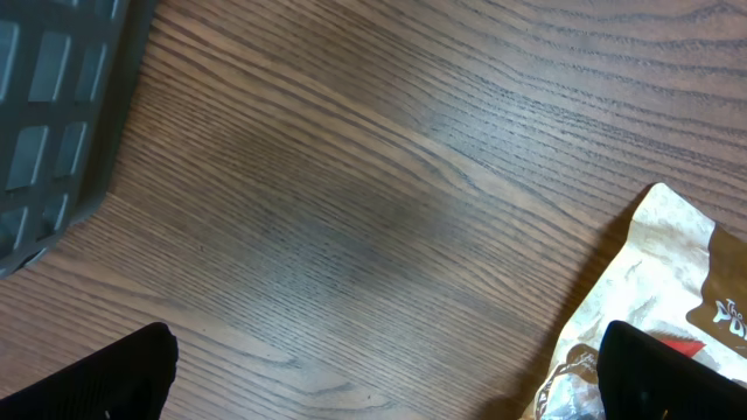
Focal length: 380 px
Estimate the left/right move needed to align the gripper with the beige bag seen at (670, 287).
Right 0.150 meters.
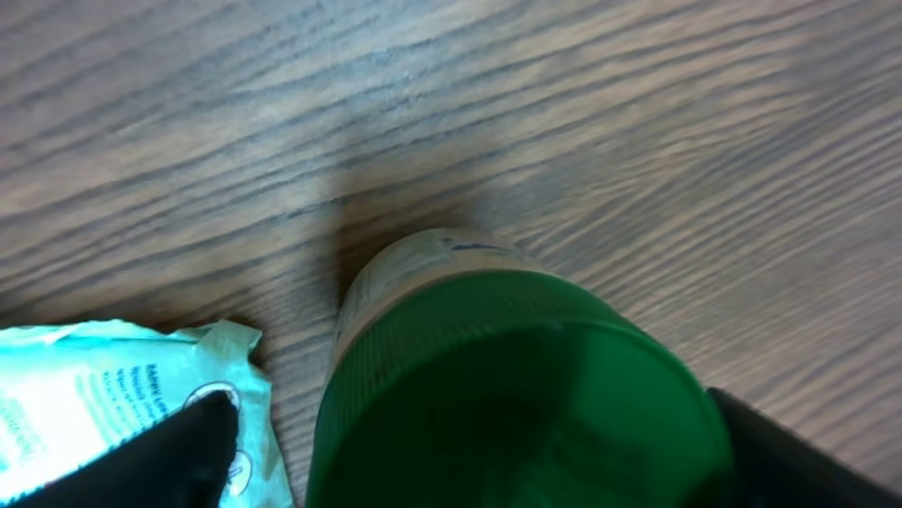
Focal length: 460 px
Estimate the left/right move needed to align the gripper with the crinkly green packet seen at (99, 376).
Left 0.081 meters.
